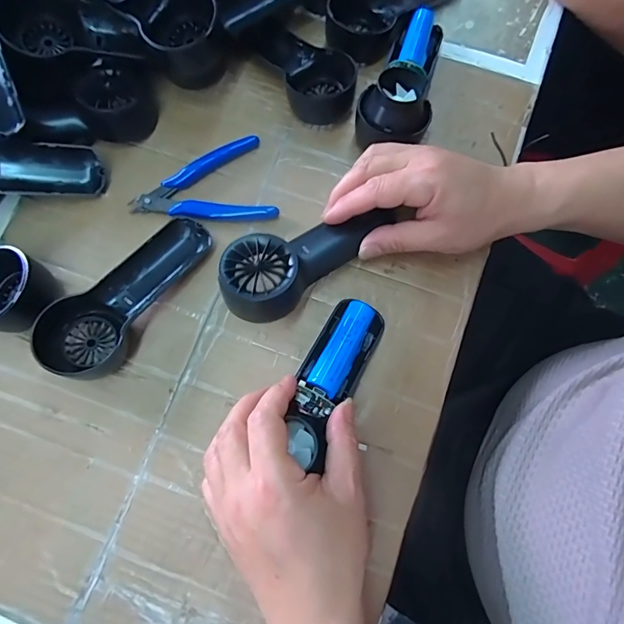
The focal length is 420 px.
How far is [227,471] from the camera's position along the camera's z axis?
252mm

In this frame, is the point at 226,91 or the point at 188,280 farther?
the point at 226,91

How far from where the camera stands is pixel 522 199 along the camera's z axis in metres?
0.296

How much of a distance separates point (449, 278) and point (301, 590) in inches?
9.66

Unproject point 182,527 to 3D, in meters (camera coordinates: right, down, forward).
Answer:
(-0.093, 0.154, 0.300)

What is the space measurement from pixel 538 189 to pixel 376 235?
0.391ft

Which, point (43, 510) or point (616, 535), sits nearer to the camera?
point (616, 535)

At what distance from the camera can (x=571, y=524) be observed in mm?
261

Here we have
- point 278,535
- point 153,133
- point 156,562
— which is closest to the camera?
point 278,535

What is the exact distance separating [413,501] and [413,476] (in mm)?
17

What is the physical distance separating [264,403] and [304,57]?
1.002 ft

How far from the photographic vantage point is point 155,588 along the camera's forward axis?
29.1 cm

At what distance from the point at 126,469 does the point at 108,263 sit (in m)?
0.165

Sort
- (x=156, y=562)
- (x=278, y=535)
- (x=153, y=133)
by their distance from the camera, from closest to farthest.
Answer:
(x=278, y=535) < (x=156, y=562) < (x=153, y=133)

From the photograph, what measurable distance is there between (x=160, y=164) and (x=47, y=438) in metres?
0.241

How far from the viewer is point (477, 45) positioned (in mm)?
398

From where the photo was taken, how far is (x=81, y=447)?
12.37 inches

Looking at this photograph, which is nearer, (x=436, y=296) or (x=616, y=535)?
(x=616, y=535)

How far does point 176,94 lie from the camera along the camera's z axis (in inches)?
15.26

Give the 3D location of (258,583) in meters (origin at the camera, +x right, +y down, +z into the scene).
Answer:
(-0.030, 0.152, 0.233)

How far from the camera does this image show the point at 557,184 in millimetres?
296

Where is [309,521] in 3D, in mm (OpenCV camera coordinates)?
(-1, 112, 223)

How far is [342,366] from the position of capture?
0.981 ft
